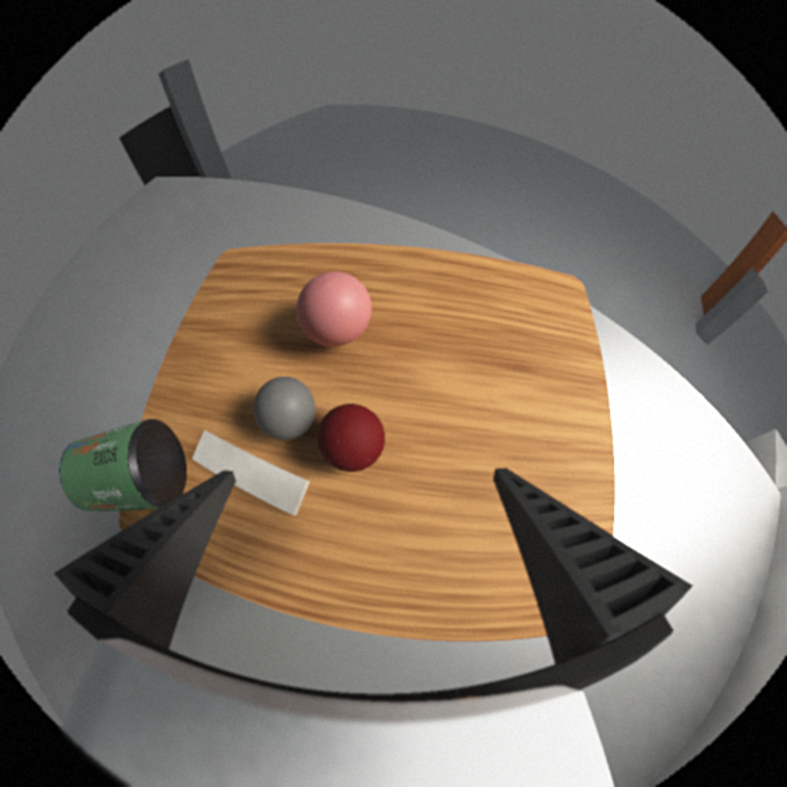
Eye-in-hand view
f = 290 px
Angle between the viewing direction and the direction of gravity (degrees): 23°
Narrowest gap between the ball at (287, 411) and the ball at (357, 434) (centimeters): 0.8 centimeters
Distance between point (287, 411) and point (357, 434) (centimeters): 4.7 centimeters
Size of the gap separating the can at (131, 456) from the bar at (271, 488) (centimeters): 0.8 centimeters
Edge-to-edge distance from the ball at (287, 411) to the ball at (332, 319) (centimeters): 3.2 centimeters
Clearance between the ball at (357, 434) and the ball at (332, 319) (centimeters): 4.8 centimeters
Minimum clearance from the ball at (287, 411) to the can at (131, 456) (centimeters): 7.8 centimeters
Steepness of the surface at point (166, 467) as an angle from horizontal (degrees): 90°
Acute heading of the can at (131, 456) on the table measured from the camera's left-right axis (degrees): 13°
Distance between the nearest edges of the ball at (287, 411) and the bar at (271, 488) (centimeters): 2.0 centimeters
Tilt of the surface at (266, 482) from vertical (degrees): 90°
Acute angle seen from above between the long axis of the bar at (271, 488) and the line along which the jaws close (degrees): 21°
